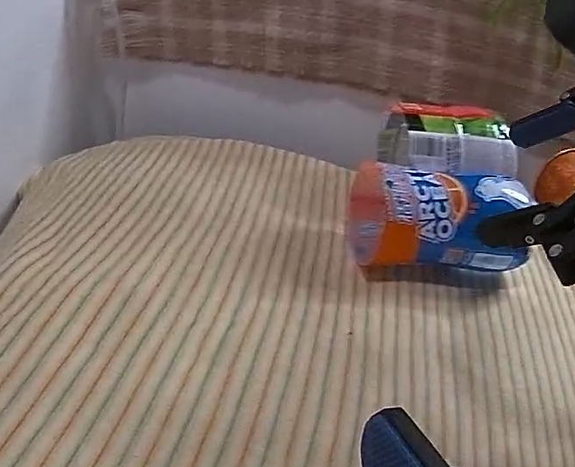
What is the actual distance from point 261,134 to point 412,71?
151mm

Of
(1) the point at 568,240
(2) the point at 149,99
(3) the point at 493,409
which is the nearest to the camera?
(1) the point at 568,240

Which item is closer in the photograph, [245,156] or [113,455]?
[113,455]

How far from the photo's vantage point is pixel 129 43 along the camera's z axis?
1.487 ft

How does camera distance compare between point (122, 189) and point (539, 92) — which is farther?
point (539, 92)

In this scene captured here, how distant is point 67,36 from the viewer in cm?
42.2

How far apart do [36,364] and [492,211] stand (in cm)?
27.1

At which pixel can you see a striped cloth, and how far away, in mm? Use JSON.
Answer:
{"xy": [153, 370], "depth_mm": 235}

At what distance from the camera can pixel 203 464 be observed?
0.20m

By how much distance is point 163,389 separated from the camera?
0.744 ft

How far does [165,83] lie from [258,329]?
0.959 feet

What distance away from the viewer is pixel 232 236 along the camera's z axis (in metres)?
0.34

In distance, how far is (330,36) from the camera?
437mm

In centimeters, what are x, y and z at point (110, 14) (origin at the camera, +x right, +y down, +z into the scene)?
(-14.8, -20.0, 43.5)

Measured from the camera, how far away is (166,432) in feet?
0.68

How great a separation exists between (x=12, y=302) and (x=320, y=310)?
6.52 inches

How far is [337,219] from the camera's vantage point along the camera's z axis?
0.38 meters

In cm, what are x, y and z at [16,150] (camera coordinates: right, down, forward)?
(-20.8, -6.8, 37.6)

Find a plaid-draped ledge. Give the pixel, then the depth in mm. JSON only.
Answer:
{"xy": [310, 4], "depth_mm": 423}
